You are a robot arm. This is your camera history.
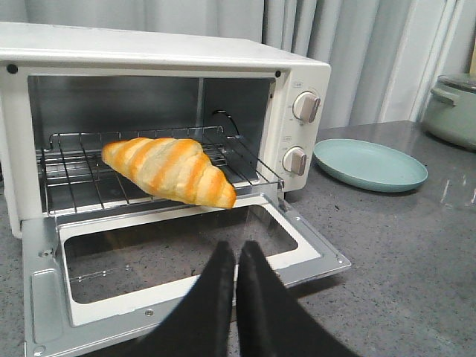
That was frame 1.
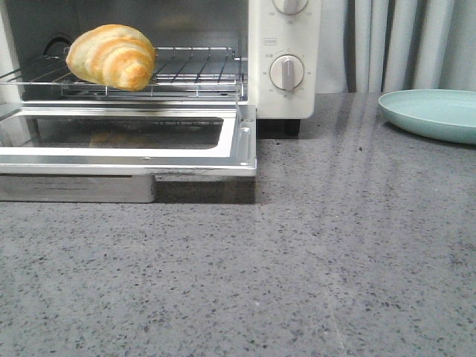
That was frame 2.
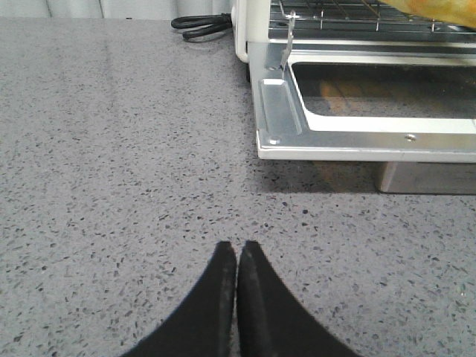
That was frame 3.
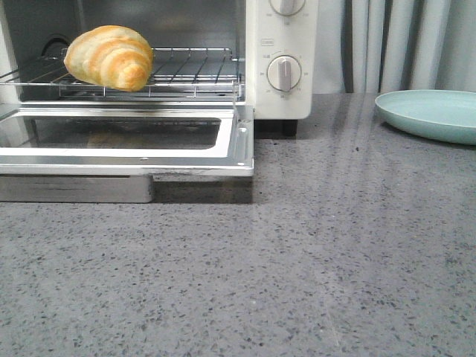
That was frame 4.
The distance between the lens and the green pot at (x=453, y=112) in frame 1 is 84.8 cm.
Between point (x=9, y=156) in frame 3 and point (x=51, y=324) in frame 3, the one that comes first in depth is point (x=51, y=324) in frame 3.
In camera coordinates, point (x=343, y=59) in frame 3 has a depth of 31.1 cm.
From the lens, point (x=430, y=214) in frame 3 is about 19.9 cm away.
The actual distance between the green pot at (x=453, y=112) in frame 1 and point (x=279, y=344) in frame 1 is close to 93.6 cm.
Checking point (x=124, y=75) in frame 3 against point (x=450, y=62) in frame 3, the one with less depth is point (x=450, y=62) in frame 3.
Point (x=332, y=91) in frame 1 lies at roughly 86.1 cm from the camera.
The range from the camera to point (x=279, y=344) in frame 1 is 6.3 cm.
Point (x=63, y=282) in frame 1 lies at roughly 31.6 cm from the camera.
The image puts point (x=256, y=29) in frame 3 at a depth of 30.5 cm.
